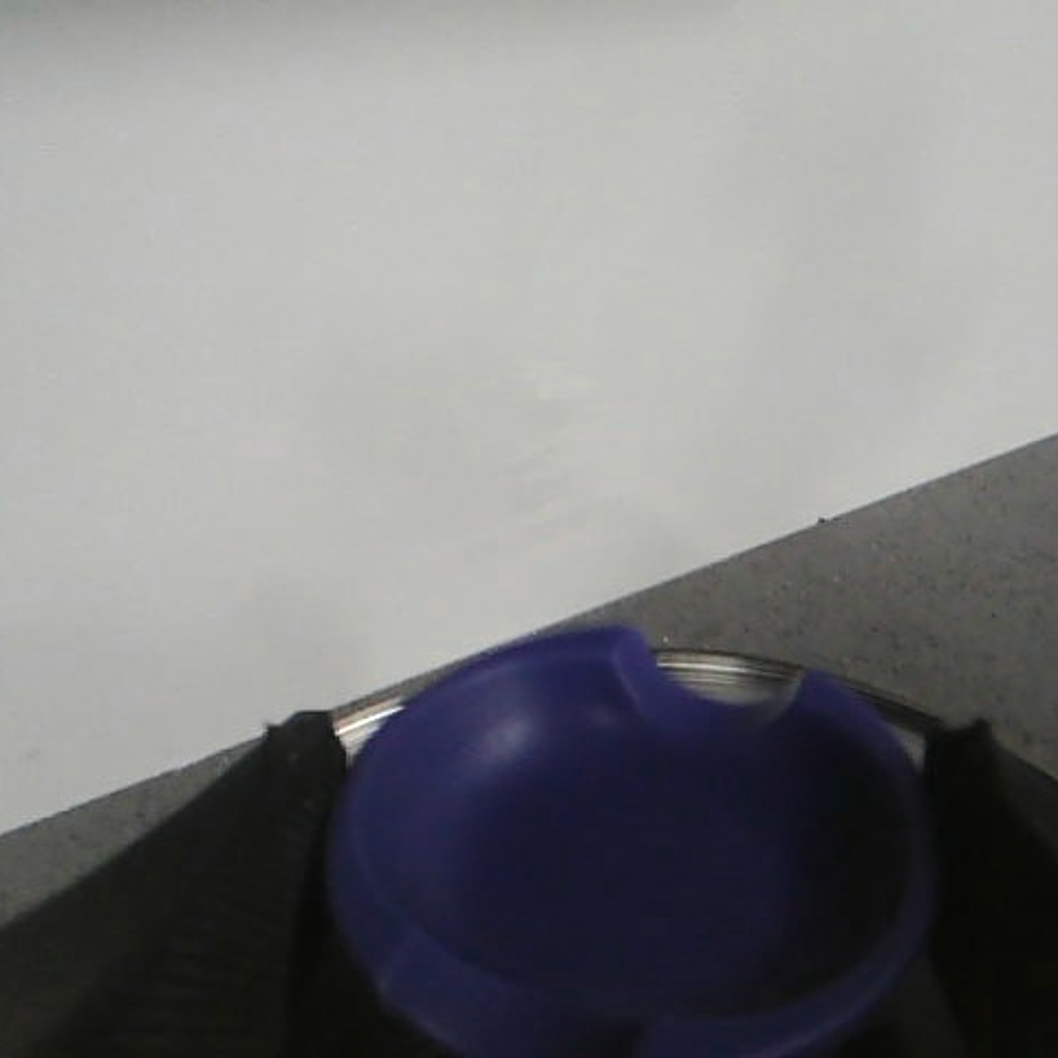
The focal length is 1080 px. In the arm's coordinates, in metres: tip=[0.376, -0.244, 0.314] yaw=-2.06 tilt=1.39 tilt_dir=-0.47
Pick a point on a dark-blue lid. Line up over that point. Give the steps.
Dark-blue lid: at (629, 873)
Going straight down, the gripper lands at: (637, 805)
Gap right in the picture ≈ -0.001 m
Gap up in the picture ≈ -0.007 m
Picture right, in the arm's axes = (cos(yaw), sin(yaw)) = (cos(-2.06), sin(-2.06)) = (-0.470, -0.883)
Picture up, in the arm's axes = (-sin(yaw), cos(yaw)) = (0.883, -0.470)
Move = gap right × picture right + gap up × picture up = -0.001 × (-0.470, -0.883) + (-0.007) × (0.883, -0.470) = (-0.006, 0.004) m
Target = tip + move = (0.376, -0.244) + (-0.006, 0.004) = (0.370, -0.240) m
Distance to move = √((-0.006)² + 0.004²) = 0.007 m
Lined up before moving (within 0.02 m)? 0.007 < 0.02, so yes
